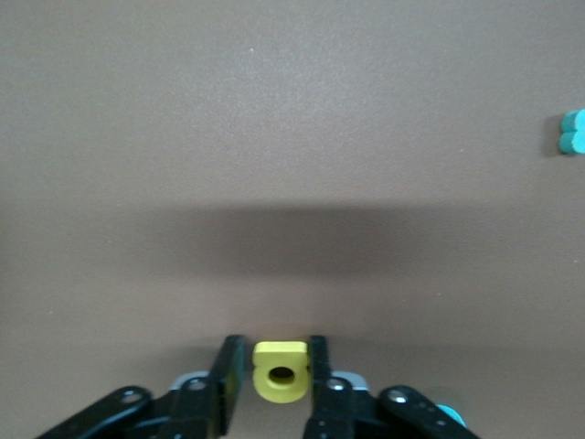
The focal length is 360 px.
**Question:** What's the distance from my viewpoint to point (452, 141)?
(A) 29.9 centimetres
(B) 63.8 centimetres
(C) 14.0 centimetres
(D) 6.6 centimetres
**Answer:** C

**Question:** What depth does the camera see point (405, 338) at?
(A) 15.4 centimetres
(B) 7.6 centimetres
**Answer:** A

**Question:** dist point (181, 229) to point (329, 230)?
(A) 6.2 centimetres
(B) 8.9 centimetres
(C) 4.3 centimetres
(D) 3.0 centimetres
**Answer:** A

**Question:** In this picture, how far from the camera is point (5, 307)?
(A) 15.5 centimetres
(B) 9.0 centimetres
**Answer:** A

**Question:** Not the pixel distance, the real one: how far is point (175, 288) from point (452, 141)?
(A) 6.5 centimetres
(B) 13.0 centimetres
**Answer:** B

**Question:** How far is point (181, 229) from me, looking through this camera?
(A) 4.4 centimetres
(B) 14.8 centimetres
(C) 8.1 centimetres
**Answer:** B

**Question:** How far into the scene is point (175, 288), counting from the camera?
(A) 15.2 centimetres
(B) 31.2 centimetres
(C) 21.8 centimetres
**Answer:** A

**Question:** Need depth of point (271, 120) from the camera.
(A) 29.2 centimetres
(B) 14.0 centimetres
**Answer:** B

